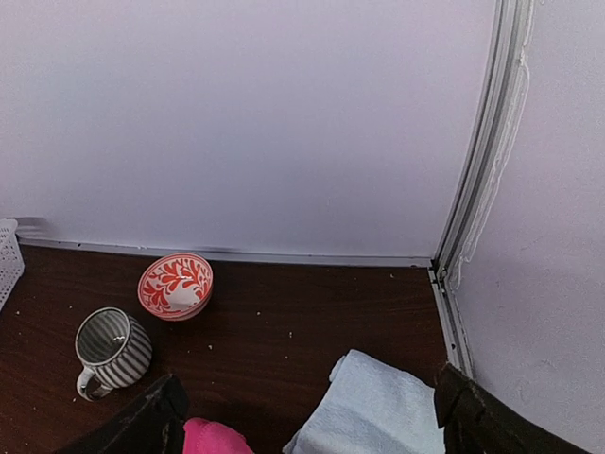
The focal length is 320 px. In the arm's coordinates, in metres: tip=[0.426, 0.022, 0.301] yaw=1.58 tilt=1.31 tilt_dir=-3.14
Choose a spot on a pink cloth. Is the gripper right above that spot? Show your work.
Pink cloth: at (206, 437)
Going straight down, the gripper lands: below the picture
Offset right in the picture ≈ -0.106 m
Offset up in the picture ≈ 0.034 m
Picture right, in the arm's axes = (cos(yaw), sin(yaw)) = (cos(1.58), sin(1.58)) = (-0.009, 1.000)
Picture up, in the arm's axes = (-sin(yaw), cos(yaw)) = (-1.000, -0.009)
Move = offset right × picture right + offset up × picture up = -0.106 × (-0.009, 1.000) + 0.034 × (-1.000, -0.009) = (-0.033, -0.106) m
Target = tip + move = (0.426, 0.022) + (-0.033, -0.106) = (0.393, -0.084) m
Length of the move = √((-0.033)² + (-0.106)²) = 0.111 m
Lined up (within 0.02 m)? 0.111 ≥ 0.02, so no
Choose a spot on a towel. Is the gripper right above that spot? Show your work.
Towel: at (376, 409)
Going straight down, the gripper lands: below the picture
Offset right in the picture ≈ 0.070 m
Offset up in the picture ≈ 0.075 m
Picture right, in the arm's axes = (cos(yaw), sin(yaw)) = (cos(1.58), sin(1.58)) = (-0.009, 1.000)
Picture up, in the arm's axes = (-sin(yaw), cos(yaw)) = (-1.000, -0.009)
Move = offset right × picture right + offset up × picture up = 0.070 × (-0.009, 1.000) + 0.075 × (-1.000, -0.009) = (-0.076, 0.069) m
Target = tip + move = (0.426, 0.022) + (-0.076, 0.069) = (0.350, 0.091) m
Length of the move = √((-0.076)² + 0.069²) = 0.103 m
Lined up (within 0.02 m)? 0.103 ≥ 0.02, so no
